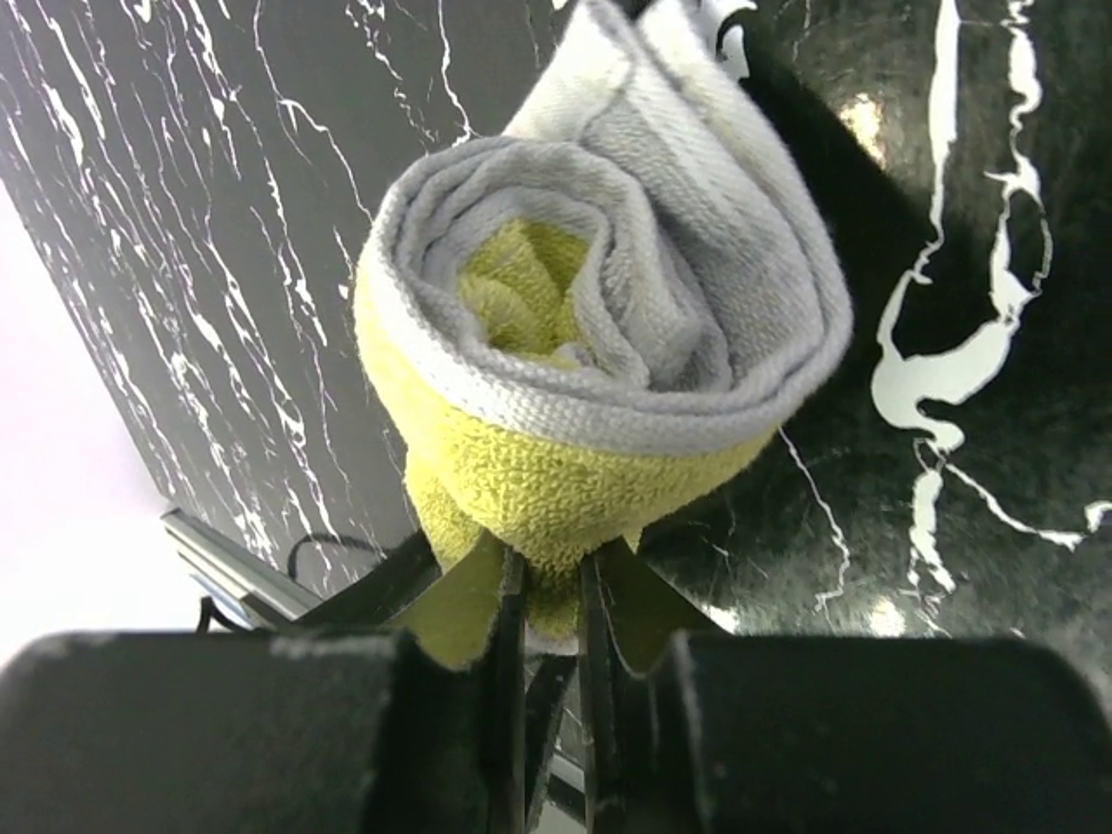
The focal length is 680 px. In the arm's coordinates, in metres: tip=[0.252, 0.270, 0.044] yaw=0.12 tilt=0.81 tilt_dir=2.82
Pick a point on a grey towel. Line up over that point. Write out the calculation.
Grey towel: pixel (608, 348)
Where the gripper would land: (648, 450)
Error right in the image: about 0.021 m (as if seen from straight overhead; perspective puts the point's pixel left of the landing spot)
Error up in the image: about 0.049 m
Image right, in the arm's axes = (cos(yaw), sin(yaw)) = (cos(0.12), sin(0.12)) = (0.993, 0.120)
Image up, in the arm's axes = (-sin(yaw), cos(yaw)) = (-0.120, 0.993)
Move = error right * image right + error up * image up = 0.021 * (0.993, 0.120) + 0.049 * (-0.120, 0.993) = (0.015, 0.051) m
Goal = tip + move = (0.252, 0.270) + (0.015, 0.051) = (0.267, 0.321) m
Distance to move = sqrt(0.015^2 + 0.051^2) = 0.053 m
Lined up before the move (within 0.02 m)? 0.053 >= 0.02, so no
